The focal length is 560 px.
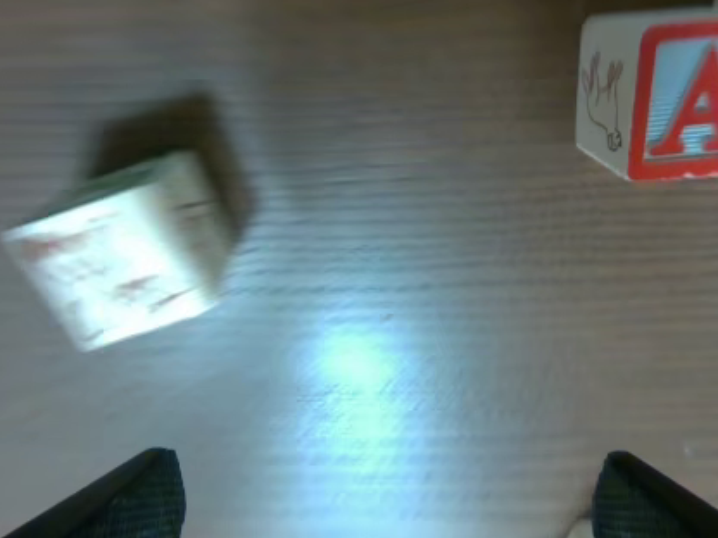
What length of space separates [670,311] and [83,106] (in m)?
0.162

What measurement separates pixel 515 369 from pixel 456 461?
0.039m

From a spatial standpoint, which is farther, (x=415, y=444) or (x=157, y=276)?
(x=415, y=444)

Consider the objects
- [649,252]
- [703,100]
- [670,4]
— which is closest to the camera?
[703,100]

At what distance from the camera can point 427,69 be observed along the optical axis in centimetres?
12.8

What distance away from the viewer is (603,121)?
11.7 cm

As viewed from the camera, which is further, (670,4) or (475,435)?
(475,435)

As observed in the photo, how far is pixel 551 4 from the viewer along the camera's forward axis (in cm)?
12.2

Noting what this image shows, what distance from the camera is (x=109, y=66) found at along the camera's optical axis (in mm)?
128

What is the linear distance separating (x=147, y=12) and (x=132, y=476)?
96 mm

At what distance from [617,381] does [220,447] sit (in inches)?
4.91

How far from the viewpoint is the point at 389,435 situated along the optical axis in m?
0.175

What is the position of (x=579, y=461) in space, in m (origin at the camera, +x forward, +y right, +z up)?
(0.181, 0.073, -0.064)

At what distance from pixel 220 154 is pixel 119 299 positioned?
0.042 meters

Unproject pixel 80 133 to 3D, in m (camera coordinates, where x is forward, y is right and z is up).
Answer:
(0.134, -0.065, 0.032)

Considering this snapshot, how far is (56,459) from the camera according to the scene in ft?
0.583

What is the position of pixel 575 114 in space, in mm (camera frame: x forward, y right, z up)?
(133, 52, 37)

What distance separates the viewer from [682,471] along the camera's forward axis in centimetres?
18.4

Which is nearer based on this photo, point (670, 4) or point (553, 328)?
point (670, 4)

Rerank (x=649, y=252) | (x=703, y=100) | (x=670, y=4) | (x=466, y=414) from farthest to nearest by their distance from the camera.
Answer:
1. (x=466, y=414)
2. (x=649, y=252)
3. (x=670, y=4)
4. (x=703, y=100)

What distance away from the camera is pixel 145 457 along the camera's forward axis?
8.8 cm

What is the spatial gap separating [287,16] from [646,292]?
0.388ft

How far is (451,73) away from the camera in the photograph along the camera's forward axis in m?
0.128
